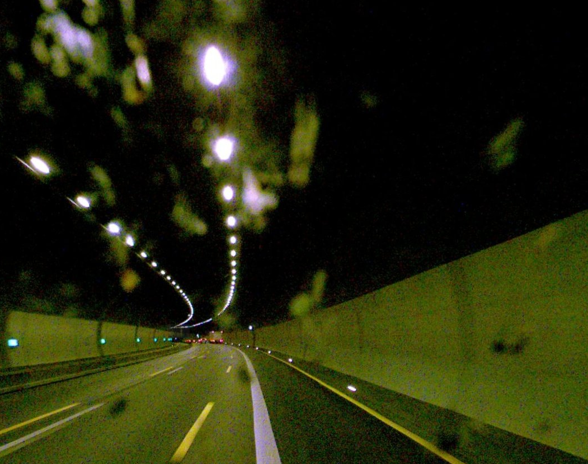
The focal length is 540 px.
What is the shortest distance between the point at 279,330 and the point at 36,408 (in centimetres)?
4712

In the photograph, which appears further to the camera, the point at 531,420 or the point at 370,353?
the point at 370,353

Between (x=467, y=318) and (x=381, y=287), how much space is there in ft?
19.2

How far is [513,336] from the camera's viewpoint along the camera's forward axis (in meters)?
9.00

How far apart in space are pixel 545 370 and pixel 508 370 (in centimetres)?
116

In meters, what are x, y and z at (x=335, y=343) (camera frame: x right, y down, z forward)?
(1.97, 5.39, 26.23)

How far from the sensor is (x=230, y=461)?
6.39 meters

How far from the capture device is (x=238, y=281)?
172ft

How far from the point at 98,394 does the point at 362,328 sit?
998cm

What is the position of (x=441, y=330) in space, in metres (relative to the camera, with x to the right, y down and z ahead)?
(3.27, 2.19, 12.26)

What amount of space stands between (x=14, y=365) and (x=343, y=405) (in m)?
21.8

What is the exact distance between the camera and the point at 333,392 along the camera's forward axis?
49.8ft

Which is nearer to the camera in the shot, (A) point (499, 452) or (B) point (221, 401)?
(A) point (499, 452)

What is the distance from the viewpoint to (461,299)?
434 inches

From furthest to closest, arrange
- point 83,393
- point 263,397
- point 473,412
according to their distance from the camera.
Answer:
point 83,393 → point 263,397 → point 473,412

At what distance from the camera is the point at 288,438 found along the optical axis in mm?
7909

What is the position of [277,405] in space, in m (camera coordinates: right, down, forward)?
(-0.38, 3.92, 12.02)

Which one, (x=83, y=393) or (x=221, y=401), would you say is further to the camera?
(x=83, y=393)

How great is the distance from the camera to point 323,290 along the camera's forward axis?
25916mm

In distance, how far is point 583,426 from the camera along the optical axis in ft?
22.0

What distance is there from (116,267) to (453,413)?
1257 inches

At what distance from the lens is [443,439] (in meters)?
7.60

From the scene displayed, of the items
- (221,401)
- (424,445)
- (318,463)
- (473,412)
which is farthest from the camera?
(221,401)
